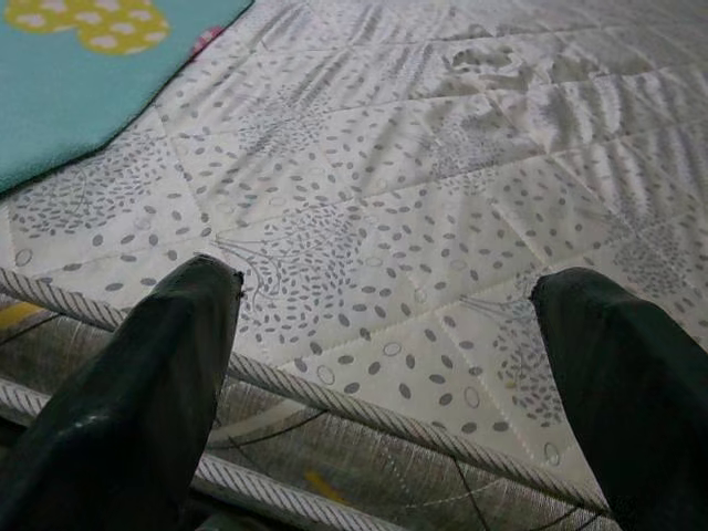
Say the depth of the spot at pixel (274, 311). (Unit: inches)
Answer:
10.1 in from the camera.
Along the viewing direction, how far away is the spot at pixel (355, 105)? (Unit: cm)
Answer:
Around 39.1 cm.
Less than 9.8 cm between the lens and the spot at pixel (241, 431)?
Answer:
Nope
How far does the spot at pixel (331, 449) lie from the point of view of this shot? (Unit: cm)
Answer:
Somewhere near 23.1 cm.
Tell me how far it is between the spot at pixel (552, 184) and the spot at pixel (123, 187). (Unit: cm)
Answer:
Roughly 32.8 cm in a straight line.
